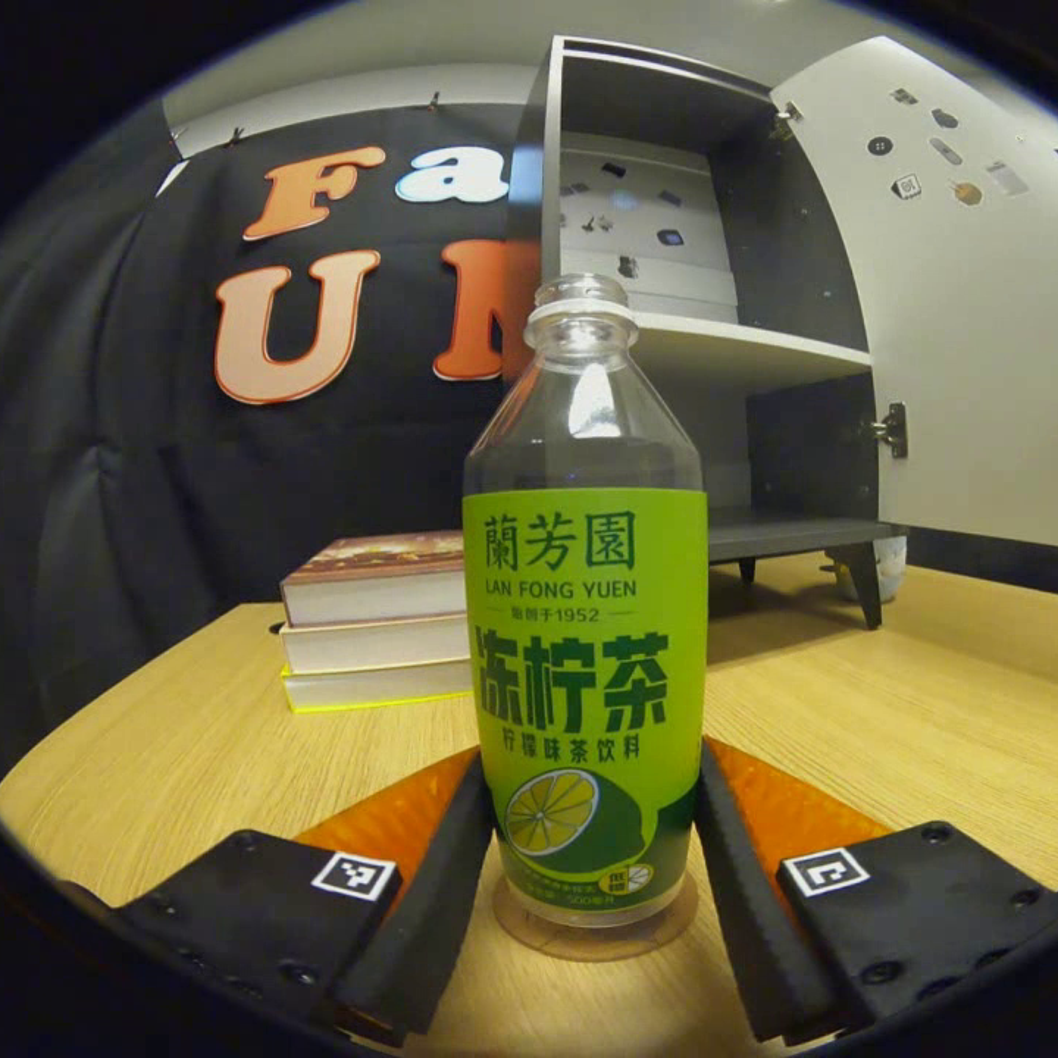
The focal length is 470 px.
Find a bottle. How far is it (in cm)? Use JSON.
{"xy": [582, 472], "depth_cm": 9.3}
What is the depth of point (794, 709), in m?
0.290
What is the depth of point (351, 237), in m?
0.616
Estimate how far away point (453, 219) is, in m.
0.662
